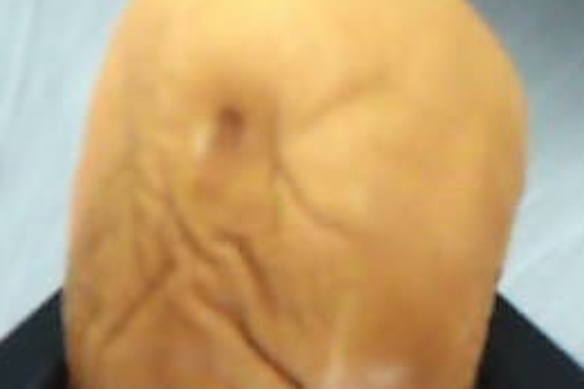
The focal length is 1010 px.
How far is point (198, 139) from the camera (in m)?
0.091
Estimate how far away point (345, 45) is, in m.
0.090
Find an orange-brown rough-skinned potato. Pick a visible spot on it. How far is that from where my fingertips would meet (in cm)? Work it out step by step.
Where the fingertips would meet: pixel (267, 301), depth: about 12.3 cm
Orange-brown rough-skinned potato: pixel (303, 168), depth: about 8.8 cm
Ahead = object depth - fingertip depth = 8.8 - 12.3 = -3.5 cm
Right of the fingertips: about 0.3 cm
Down from the fingertips: about -2.0 cm
Distance = sqrt(ahead^2 + right^2 + down^2) = sqrt((-3.5)^2 + 0.3^2 + (-2.0)^2) = 4.0 cm
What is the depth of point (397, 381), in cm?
9.0
